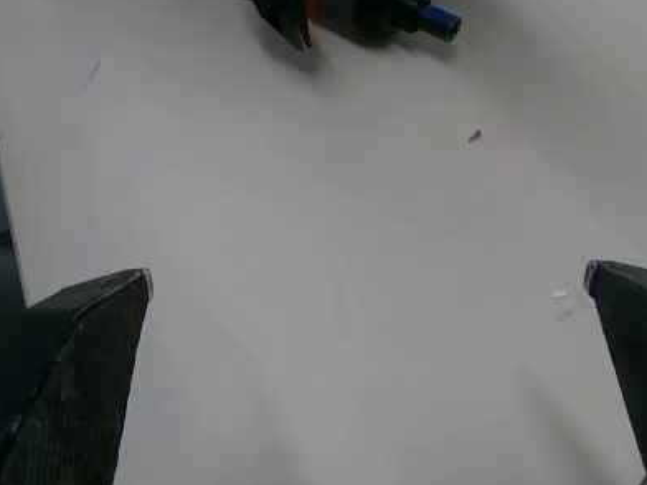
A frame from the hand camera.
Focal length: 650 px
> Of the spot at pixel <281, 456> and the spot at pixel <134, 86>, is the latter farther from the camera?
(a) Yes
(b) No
a
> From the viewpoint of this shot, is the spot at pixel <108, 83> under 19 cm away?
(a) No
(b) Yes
a
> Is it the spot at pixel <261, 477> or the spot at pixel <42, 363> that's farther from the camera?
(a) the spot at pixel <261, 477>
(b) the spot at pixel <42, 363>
a
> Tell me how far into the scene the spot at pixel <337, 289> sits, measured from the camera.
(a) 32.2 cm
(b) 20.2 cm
b
